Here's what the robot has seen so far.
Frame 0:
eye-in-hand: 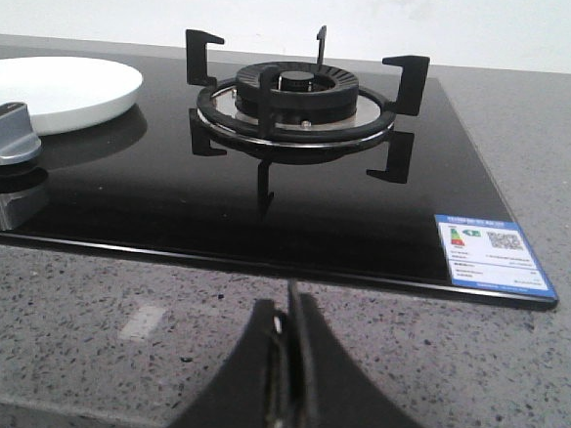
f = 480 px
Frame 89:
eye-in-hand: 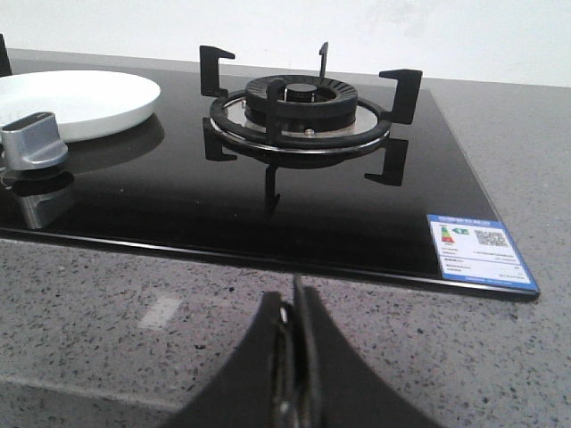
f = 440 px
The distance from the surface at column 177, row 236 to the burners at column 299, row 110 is one hundred eighty millimetres.
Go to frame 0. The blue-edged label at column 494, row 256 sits two hundred fifty-one millimetres from the camera.
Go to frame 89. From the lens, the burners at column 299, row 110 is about three hundred eighty-three millimetres away.
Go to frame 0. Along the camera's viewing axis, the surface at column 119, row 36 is seven hundred two millimetres out.
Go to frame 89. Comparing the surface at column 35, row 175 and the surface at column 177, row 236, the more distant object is the surface at column 35, row 175.
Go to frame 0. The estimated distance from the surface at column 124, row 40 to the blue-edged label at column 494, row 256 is six hundred thirty-two millimetres.
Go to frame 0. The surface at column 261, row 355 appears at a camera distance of eighty-six millimetres.
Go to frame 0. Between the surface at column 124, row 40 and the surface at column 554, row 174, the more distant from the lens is the surface at column 124, row 40.
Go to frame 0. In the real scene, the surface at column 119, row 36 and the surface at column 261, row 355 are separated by seven hundred twenty millimetres, point to point.
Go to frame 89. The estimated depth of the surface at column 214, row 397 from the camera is sixty-nine millimetres.
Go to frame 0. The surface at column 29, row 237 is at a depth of two hundred forty-nine millimetres.
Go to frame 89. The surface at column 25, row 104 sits four hundred thirty-six millimetres from the camera.
